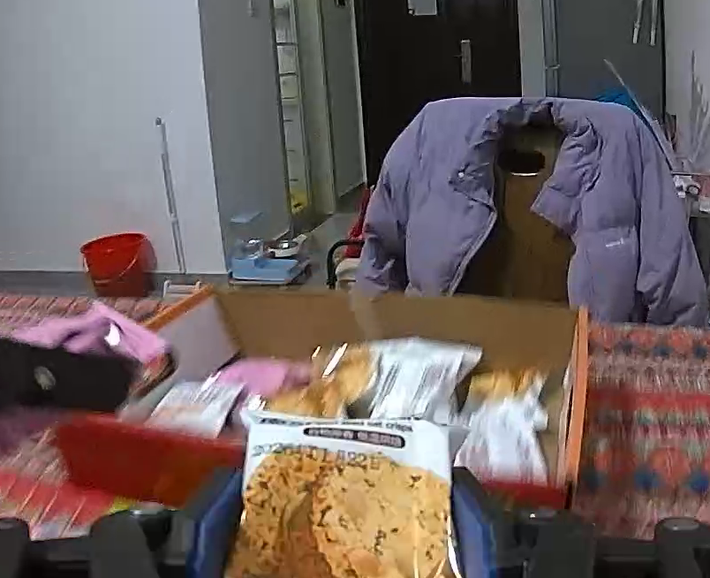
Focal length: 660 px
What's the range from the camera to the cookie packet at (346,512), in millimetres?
120 millimetres.
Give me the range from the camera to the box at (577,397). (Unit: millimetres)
The depth is 355 millimetres.
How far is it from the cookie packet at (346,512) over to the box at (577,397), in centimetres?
My estimate is 26.8 centimetres.
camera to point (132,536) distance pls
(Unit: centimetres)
About 8.4 centimetres.
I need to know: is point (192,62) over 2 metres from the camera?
yes
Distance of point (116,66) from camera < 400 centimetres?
yes
